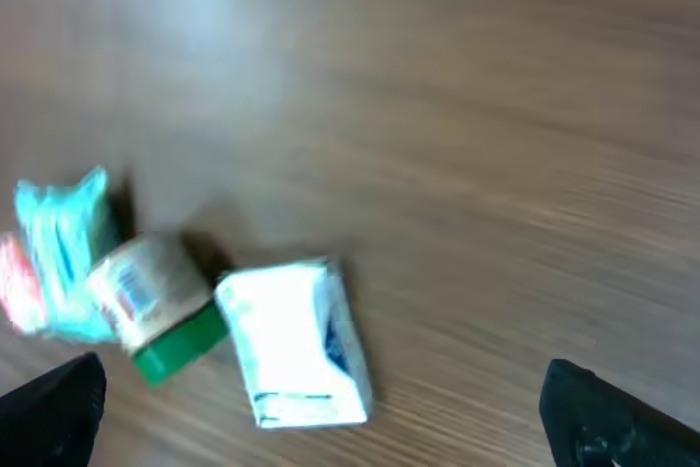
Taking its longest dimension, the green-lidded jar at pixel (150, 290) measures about 0.09 m.
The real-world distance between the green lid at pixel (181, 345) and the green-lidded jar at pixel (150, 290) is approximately 0.04 m.
